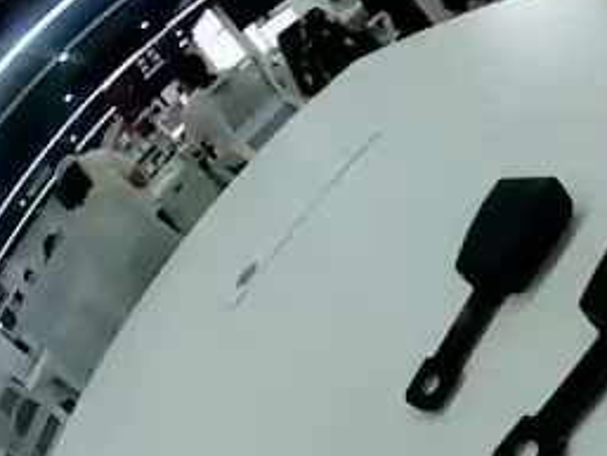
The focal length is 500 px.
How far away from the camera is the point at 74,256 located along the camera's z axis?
1.25 metres

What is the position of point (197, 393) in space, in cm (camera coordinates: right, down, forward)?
(-11.4, 15.5, 47.8)

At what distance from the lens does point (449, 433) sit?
8.82 inches

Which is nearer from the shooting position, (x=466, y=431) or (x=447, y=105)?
(x=466, y=431)

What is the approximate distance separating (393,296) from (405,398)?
3.53 inches

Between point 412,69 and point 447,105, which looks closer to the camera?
point 447,105

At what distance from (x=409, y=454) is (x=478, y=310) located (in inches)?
3.47

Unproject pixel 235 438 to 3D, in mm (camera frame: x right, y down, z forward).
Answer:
(-63, 158, 371)

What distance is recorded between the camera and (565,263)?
0.24m

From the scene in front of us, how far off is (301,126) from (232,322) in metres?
0.51

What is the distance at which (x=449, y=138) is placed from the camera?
45.6 centimetres

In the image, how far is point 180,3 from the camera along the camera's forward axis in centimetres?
549.0

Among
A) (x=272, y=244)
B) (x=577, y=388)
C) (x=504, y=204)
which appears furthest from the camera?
(x=272, y=244)

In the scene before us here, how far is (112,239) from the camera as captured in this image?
1.29 m

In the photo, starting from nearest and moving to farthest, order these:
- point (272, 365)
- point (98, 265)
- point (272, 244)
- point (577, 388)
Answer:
point (577, 388), point (272, 365), point (272, 244), point (98, 265)

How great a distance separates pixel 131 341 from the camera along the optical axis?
32.77 inches

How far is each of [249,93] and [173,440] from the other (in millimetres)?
2438

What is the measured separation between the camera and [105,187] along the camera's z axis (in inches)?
51.42

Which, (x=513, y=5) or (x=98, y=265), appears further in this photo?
(x=98, y=265)

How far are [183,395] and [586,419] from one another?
424 mm

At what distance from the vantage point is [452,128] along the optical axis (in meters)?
0.47

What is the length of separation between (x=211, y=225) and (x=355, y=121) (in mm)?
333

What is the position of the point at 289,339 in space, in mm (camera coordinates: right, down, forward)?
(-14, 89, 409)
